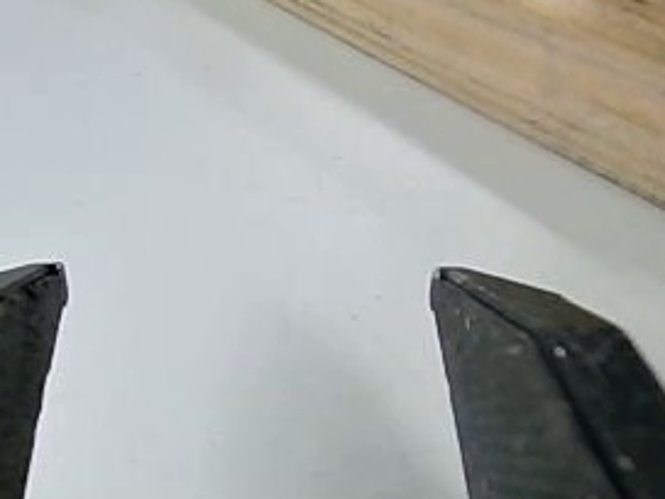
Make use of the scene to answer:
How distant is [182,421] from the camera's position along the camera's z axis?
124 mm

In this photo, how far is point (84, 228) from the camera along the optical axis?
15.2 cm

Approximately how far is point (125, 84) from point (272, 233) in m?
0.064

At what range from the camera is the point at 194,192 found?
153 millimetres

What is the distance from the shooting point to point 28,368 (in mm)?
85

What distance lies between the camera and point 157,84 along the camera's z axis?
0.576 ft

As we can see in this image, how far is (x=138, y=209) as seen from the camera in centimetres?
15.3

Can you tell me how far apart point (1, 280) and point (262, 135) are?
82mm

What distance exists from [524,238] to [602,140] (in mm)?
21

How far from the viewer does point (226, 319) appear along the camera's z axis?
0.133 meters

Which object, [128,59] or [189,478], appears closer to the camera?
[189,478]

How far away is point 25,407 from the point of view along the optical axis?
8.4cm

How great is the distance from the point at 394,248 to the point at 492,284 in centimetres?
4.7

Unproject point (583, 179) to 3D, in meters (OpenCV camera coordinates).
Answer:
(0.045, -0.013, 0.138)

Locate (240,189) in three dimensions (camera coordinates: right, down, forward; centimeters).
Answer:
(-1.9, -1.2, 15.2)

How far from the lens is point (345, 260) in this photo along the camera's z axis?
137 millimetres

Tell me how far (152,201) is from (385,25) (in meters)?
0.061

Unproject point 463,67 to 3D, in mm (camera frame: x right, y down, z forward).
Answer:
(25, -35, 145)

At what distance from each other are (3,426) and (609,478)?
2.36 inches
